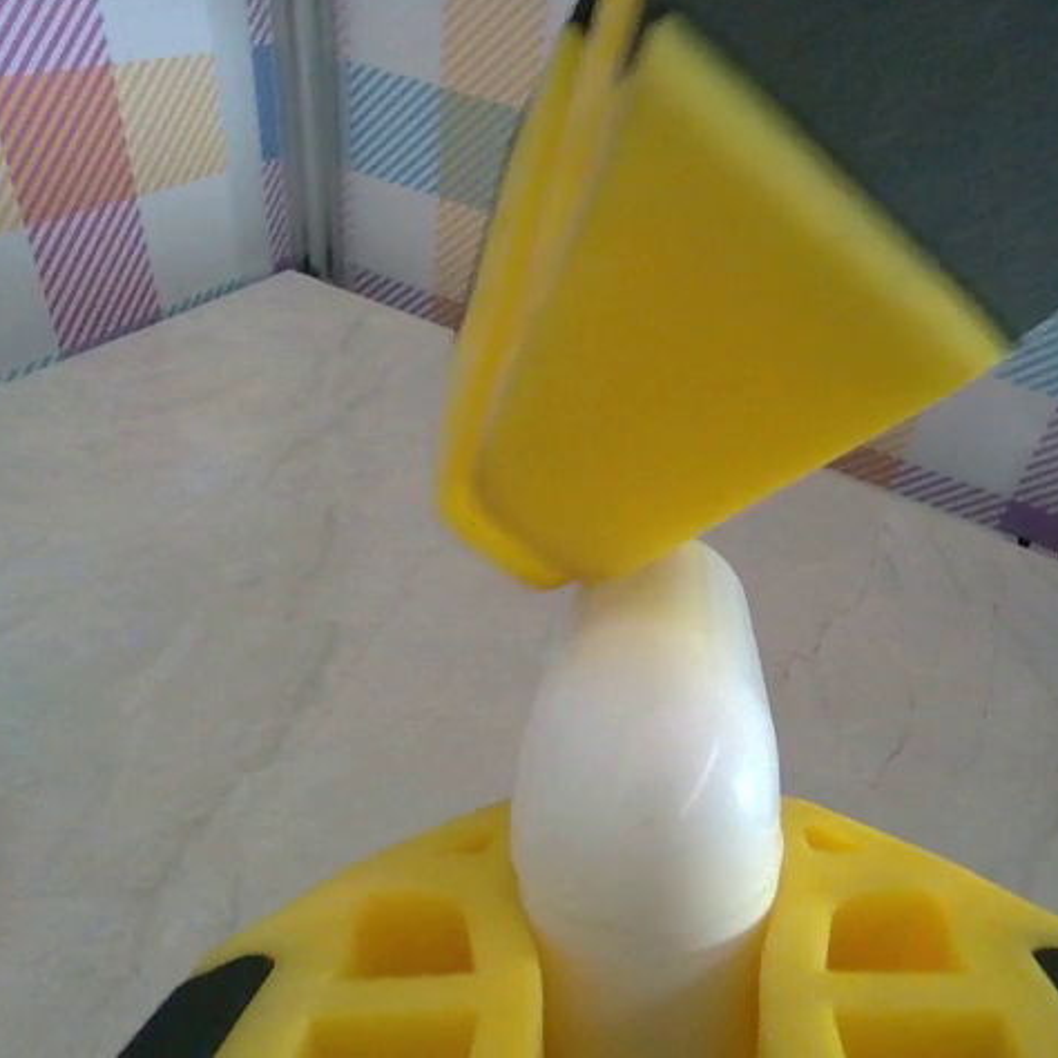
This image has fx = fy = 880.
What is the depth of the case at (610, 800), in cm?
6.6
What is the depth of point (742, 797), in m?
0.06
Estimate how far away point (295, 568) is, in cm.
47.1
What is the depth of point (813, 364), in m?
0.06
